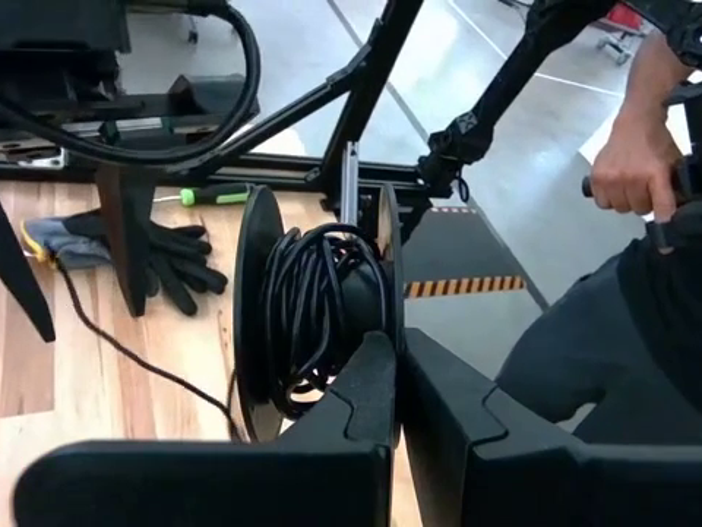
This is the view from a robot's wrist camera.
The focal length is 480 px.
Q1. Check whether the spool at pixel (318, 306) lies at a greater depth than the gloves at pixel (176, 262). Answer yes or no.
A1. no

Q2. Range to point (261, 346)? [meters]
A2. The camera is 0.112 m from point (261, 346).

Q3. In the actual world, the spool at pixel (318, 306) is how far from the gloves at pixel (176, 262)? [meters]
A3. approx 0.501 m

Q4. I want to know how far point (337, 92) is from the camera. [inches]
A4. I'd estimate 27.9 in.

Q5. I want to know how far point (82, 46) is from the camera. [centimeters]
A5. Its depth is about 15.1 cm.

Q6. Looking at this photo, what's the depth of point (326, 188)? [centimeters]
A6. The camera is 81.0 cm from point (326, 188).

